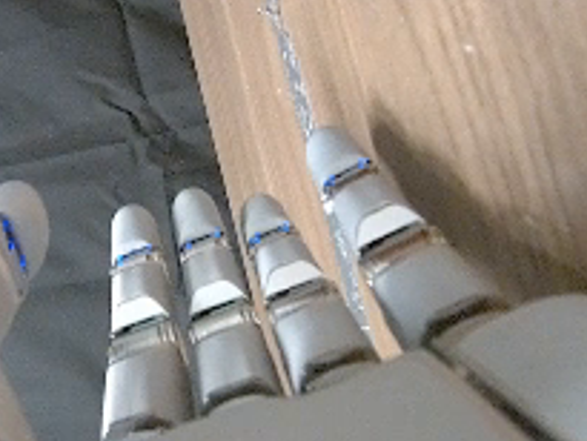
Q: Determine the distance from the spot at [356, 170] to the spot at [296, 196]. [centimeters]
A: 17.8 centimeters.
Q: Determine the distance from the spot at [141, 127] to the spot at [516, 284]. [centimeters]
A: 46.8 centimeters.
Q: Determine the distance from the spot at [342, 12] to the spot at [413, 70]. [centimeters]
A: 4.8 centimeters.
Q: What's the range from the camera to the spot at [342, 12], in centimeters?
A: 21.6 centimeters.
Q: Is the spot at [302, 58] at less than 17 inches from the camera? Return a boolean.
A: True
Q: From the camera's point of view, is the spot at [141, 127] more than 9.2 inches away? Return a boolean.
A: True
